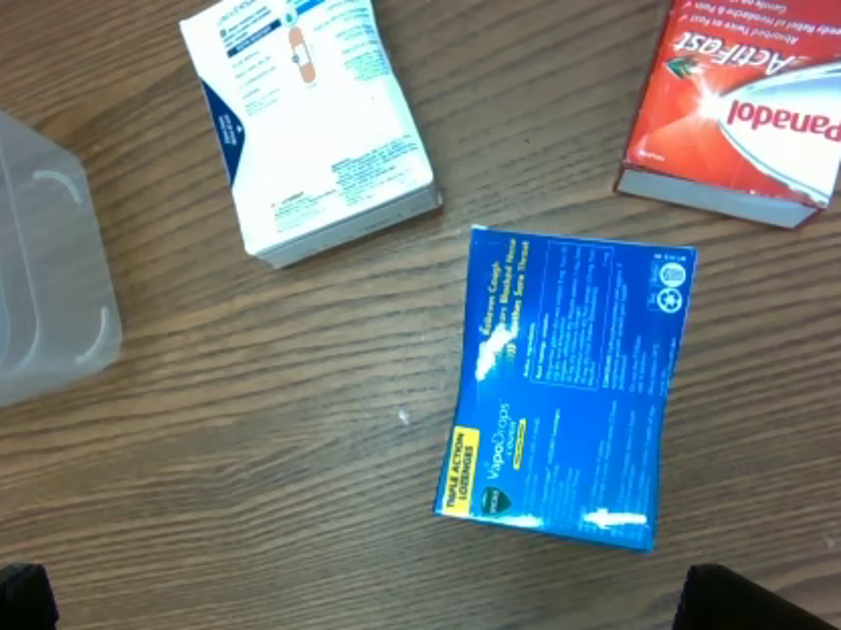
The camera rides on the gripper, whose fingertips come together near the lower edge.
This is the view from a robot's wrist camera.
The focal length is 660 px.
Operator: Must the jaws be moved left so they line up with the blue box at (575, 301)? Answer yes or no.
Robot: no
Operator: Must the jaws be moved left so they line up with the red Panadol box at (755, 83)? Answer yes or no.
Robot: no
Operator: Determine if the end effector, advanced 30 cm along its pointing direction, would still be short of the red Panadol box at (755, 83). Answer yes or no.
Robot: no
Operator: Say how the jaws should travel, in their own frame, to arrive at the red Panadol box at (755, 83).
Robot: 141 mm to the right; 65 mm up; 181 mm forward
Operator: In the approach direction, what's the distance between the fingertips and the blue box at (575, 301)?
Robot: 156 mm
